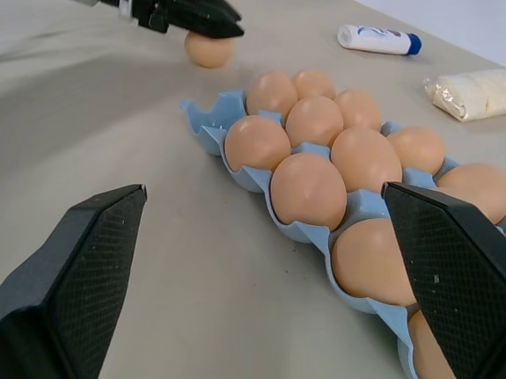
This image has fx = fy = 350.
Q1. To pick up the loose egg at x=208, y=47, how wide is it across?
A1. Roughly 3.0 cm

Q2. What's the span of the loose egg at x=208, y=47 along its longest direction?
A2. Roughly 4.9 cm

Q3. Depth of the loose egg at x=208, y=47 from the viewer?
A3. Roughly 35.6 cm

